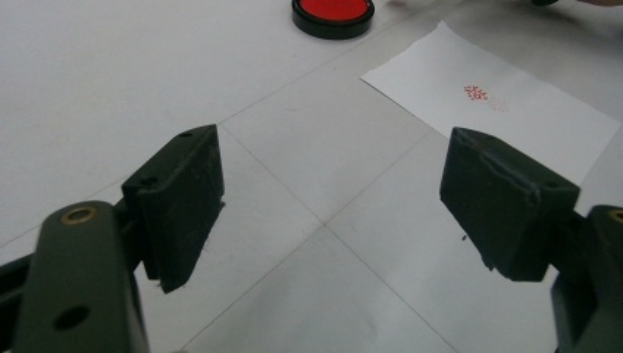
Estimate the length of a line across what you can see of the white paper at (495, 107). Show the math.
Real span ≈ 14.5 cm
Edge pixels: (401, 55), (593, 163)
Span in the image = sqrt((593 - 401)^2 + (163 - 55)^2) = 220 px
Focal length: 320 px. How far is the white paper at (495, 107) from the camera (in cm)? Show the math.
Distance from the camera = focal length * real span / span in the image = 320 * 14.5 / 220 = 21.1 cm
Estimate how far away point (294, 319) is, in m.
0.135
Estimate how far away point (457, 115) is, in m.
0.213
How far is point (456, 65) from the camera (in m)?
0.244
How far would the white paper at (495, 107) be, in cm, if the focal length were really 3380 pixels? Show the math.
Distance from the camera = focal length * real span / span in the image = 3380 * 14.5 / 220 = 222.8 cm
